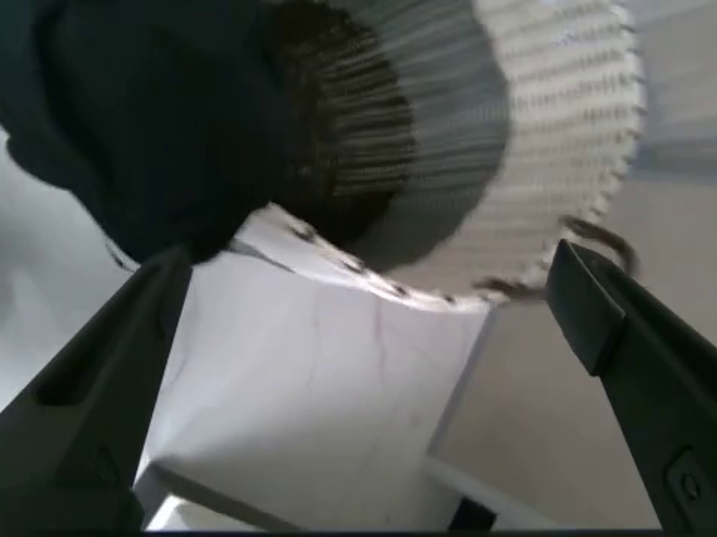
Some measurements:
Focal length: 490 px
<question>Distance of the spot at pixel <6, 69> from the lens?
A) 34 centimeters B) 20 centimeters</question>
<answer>B</answer>
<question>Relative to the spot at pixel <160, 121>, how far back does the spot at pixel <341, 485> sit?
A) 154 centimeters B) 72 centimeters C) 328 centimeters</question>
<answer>B</answer>
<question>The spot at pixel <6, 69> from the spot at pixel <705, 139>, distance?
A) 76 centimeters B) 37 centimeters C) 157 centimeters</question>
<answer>C</answer>
